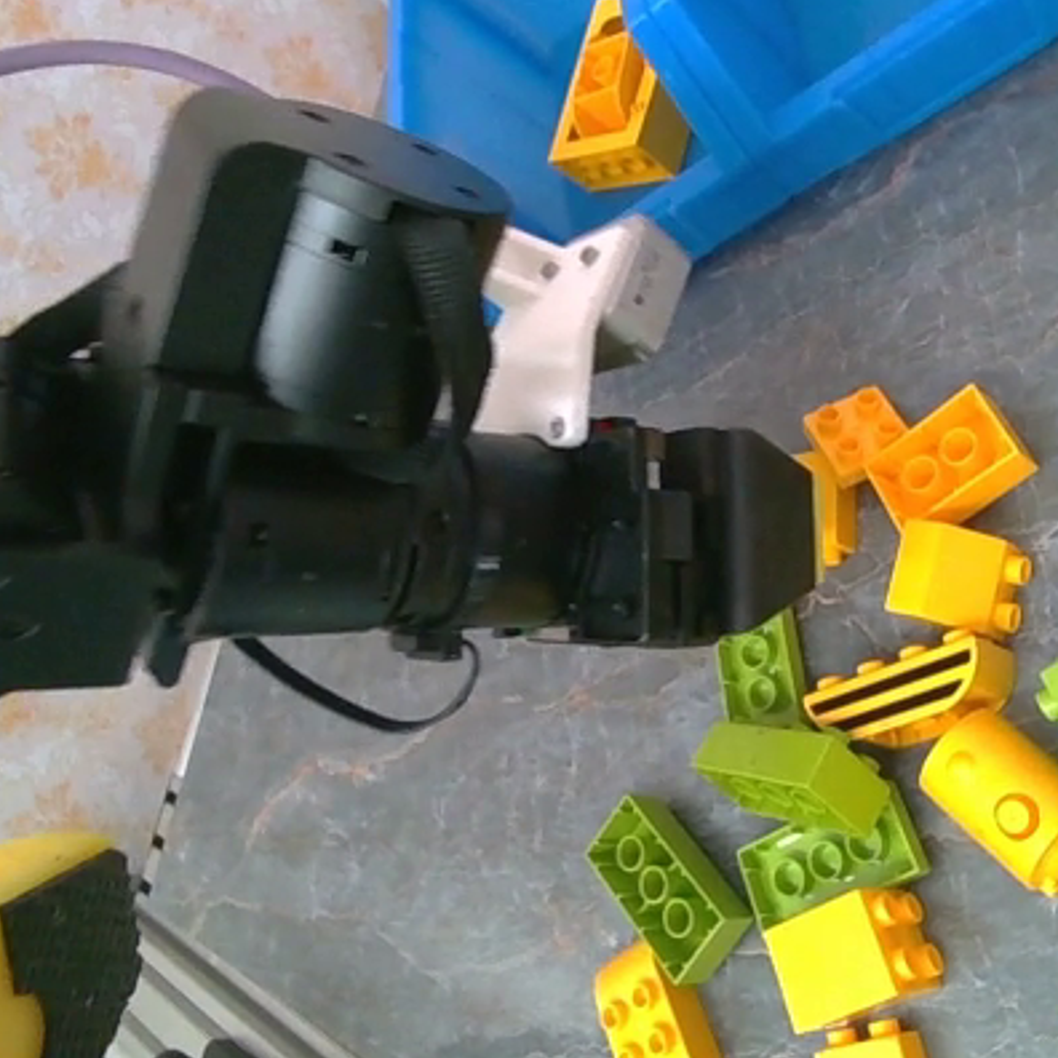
Carrying the orange block @ (963,455) to the lime green brick @ (789,776) means a horizontal move to the left in the frame.
Considering only the image's vertical axis, the way the lime green brick @ (789,776) lies from the orange block @ (963,455) is down.
